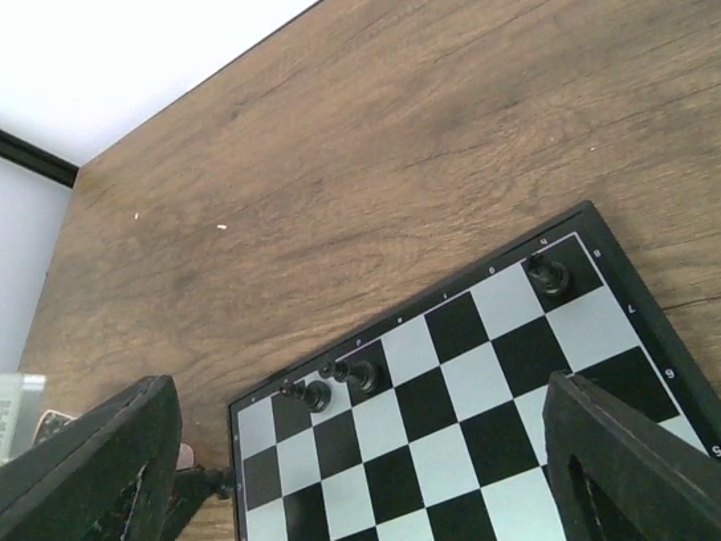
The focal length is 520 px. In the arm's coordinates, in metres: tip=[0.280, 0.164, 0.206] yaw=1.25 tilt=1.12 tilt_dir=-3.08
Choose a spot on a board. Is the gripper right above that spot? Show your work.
Board: pixel (432, 455)
Where the gripper would land: (629, 482)
Offset right in the image: about -0.086 m
Offset up in the image: about 0.016 m
Image right, in the arm's axes = (cos(yaw), sin(yaw)) = (cos(1.25), sin(1.25)) = (0.315, 0.949)
Image up, in the arm's axes = (-sin(yaw), cos(yaw)) = (-0.949, 0.315)
Move = offset right * image right + offset up * image up = -0.086 * (0.315, 0.949) + 0.016 * (-0.949, 0.315) = (-0.042, -0.077) m
New position = tip + move = (0.280, 0.164) + (-0.042, -0.077) = (0.238, 0.087) m
Length of the move = sqrt((-0.042)^2 + (-0.077)^2) = 0.088 m
Lined up (within 0.02 m)? 0.088 >= 0.02, so no
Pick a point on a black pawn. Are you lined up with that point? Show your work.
Black pawn: pixel (548, 275)
Where the gripper would land: (629, 482)
Offset right in the image: about -0.006 m
Offset up in the image: about 0.088 m
Image right, in the arm's axes = (cos(yaw), sin(yaw)) = (cos(1.25), sin(1.25)) = (0.315, 0.949)
Image up, in the arm's axes = (-sin(yaw), cos(yaw)) = (-0.949, 0.315)
Move = offset right * image right + offset up * image up = -0.006 * (0.315, 0.949) + 0.088 * (-0.949, 0.315) = (-0.085, 0.022) m
New position = tip + move = (0.280, 0.164) + (-0.085, 0.022) = (0.195, 0.186) m
Length of the move = sqrt((-0.085)^2 + 0.022^2) = 0.088 m
Lined up (within 0.02 m)? 0.088 >= 0.02, so no
